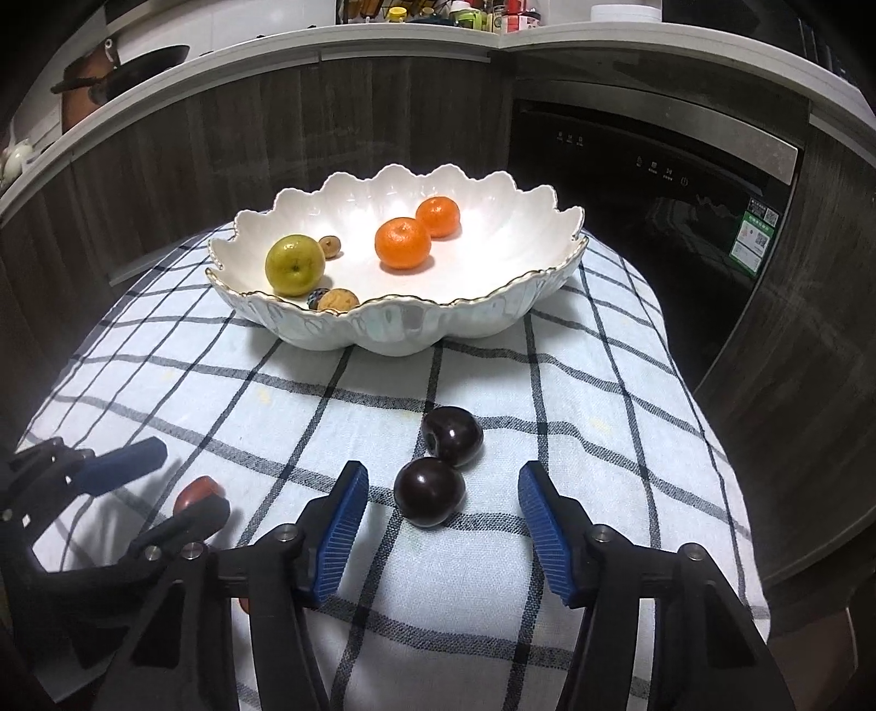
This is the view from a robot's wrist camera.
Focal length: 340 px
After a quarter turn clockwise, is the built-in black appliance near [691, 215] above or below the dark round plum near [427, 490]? below
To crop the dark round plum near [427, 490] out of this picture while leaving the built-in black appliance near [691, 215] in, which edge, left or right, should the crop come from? left
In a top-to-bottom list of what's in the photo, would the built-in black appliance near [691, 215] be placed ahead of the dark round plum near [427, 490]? yes
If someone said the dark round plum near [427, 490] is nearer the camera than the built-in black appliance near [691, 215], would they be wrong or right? right
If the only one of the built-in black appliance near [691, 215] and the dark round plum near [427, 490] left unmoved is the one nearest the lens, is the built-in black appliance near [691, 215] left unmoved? no
